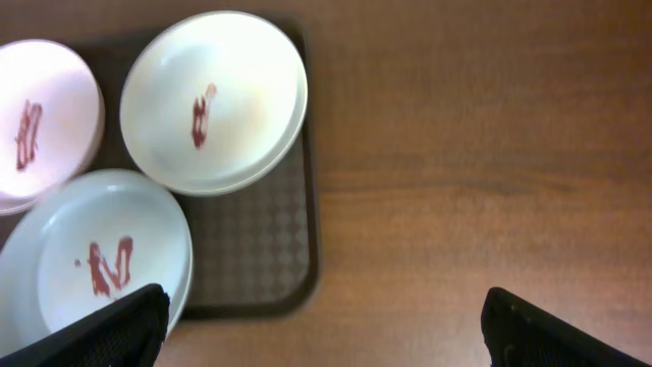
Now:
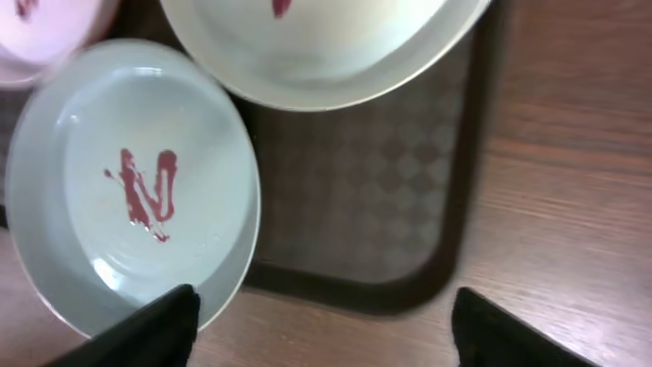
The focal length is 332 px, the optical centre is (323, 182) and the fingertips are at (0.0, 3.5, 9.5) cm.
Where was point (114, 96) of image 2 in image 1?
[89, 208]
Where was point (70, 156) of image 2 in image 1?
[46, 256]
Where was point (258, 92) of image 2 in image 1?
[189, 187]
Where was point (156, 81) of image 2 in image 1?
[120, 193]
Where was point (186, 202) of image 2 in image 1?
[140, 269]
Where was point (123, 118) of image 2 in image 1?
[94, 221]
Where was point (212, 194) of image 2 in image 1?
[159, 259]
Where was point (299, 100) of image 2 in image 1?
[214, 188]
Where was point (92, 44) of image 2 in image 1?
[75, 177]
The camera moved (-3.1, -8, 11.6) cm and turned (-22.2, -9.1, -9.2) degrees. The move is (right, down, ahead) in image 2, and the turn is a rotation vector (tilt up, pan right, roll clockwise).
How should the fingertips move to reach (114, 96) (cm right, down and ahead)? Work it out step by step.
Match in image 1: (89, 208)
Lens distortion: small
Corrected for the turn = (89, 208) rotated by (22.2, 9.1, 9.2) degrees = (158, 46)
Parallax in y = 46 - 96 = -50 px
Pixels from centre = 46 - 182 = -136 px
Depth = (focal length · move down - pixels from centre · move ahead) / parallax = (332 · (-8) - (-136) · 11.6) / (-50) = (-2656 - (-1577.6)) / (-50) = -1078.4 / (-50) = 21.6 cm
Right of the camera = (x - centre x) · depth / focal length = (114 - 323) · 21.6 / 332 = -13.6 cm
Down from the camera = (y - centre y) · depth / focal length = (96 - 182) · 21.6 / 332 = -5.6 cm
Offset = (right, down, depth) - fingertips = (-13.6, -5.6, 21.6) - (0.0, 3.5, 9.5) = (-13.6, -9.1, 12.1) cm
Would the fingertips close on that exact spot? no
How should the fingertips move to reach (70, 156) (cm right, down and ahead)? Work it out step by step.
Match in image 1: (46, 256)
Lens distortion: small
Corrected for the turn = (46, 256) rotated by (22.2, 9.1, 9.2) degrees = (125, 88)
Parallax in y = 88 - 156 = -68 px
Pixels from centre = 88 - 182 = -94 px
Depth = (focal length · move down - pixels from centre · move ahead) / parallax = (332 · (-8) - (-94) · 11.6) / (-68) = (-2656 - (-1090.4)) / (-68) = -1565.6 / (-68) = 23.0 cm
Right of the camera ≈ -17.7 cm
Down from the camera ≈ -1.8 cm
Offset = (right, down, depth) - fingertips = (-17.7, -1.8, 23.0) - (0.0, 3.5, 9.5) = (-17.7, -5.3, 13.5) cm
Would the fingertips close on that exact spot? no
